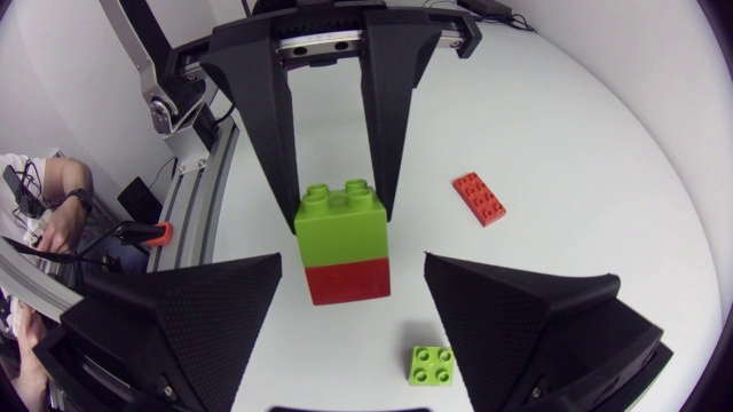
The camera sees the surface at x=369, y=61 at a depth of 91 mm.
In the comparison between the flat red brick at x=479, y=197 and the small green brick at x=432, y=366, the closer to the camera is the small green brick.
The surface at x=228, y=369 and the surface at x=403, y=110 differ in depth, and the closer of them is the surface at x=228, y=369.
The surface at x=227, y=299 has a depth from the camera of 66 mm.
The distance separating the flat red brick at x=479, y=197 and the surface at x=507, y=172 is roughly 70 mm.
